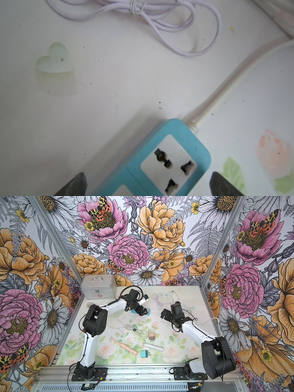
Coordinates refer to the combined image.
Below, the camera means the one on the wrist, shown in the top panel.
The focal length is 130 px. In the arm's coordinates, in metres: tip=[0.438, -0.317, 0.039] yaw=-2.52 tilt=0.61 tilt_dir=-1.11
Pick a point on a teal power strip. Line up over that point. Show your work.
Teal power strip: pixel (168, 167)
Where the gripper would land: (149, 178)
Gap right in the image ≈ 0.017 m
Gap up in the image ≈ 0.006 m
Image right, in the arm's axes = (cos(yaw), sin(yaw)) = (cos(-2.52), sin(-2.52)) = (-0.813, -0.582)
Image up, in the arm's axes = (-sin(yaw), cos(yaw)) = (0.582, -0.813)
Move = gap right × image right + gap up × image up = 0.017 × (-0.813, -0.582) + 0.006 × (0.582, -0.813) = (-0.010, -0.015) m
New position = tip + move = (0.438, -0.317) + (-0.010, -0.015) = (0.428, -0.332) m
Distance to move = √((-0.010)² + (-0.015)²) = 0.018 m
Lined up before the move (within 0.02 m)? 0.018 < 0.02, so yes
